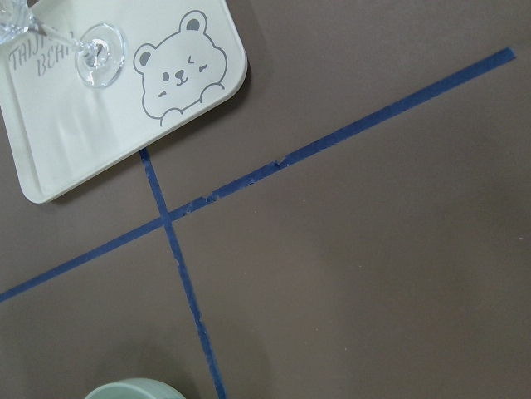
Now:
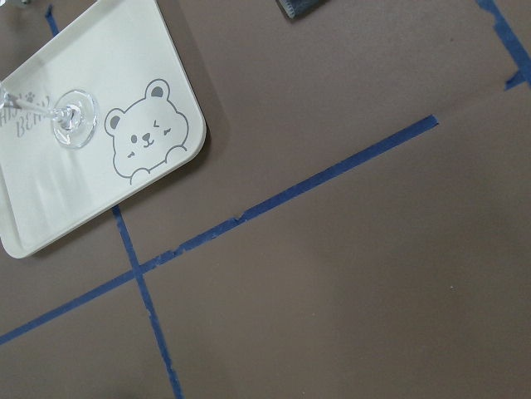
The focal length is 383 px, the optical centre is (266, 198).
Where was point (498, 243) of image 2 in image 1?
out of view
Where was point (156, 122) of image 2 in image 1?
[191, 58]
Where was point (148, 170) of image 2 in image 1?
[181, 111]
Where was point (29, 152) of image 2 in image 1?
[50, 92]
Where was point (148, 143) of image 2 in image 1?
[181, 81]
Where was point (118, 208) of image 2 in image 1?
[146, 151]
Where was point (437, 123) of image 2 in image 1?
[514, 57]
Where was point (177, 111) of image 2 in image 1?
[214, 46]
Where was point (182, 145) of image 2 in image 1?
[220, 82]
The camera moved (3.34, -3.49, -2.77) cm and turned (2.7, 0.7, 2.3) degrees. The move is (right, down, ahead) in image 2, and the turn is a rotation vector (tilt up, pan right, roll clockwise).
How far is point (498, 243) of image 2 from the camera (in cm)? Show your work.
Match in image 1: out of view, so can't triangulate
Depth by eye ≈ 28.9 cm
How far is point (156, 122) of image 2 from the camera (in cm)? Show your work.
Match in image 1: (191, 58)
Lens distortion: small
With the camera's turn undone = (191, 58) rotated by (-2.7, -0.7, -2.3) degrees = (182, 81)
Disparity in y = 81 - 122 = -41 px
Pixels from centre = 81 - 198 = -117 px
Depth = (focal length × move down - pixels from centre × move ahead) / disparity = (383 × (-3.49) - (-117) × (-2.77)) / (-41) = (-1336.67 - 324.09) / (-41) = -1660.76 / (-41) = 40.5 cm
